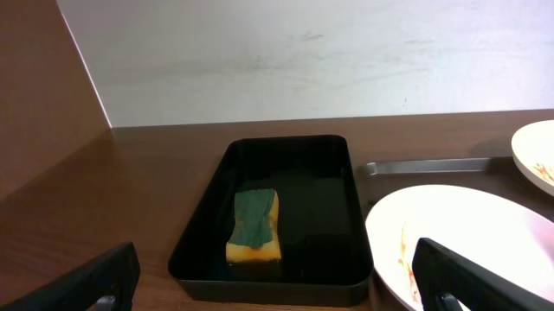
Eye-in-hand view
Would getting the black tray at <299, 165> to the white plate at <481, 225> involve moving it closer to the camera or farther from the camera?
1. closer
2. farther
1.

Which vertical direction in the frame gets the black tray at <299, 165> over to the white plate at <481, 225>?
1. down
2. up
1.

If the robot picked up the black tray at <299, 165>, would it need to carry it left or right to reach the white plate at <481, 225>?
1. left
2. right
2.

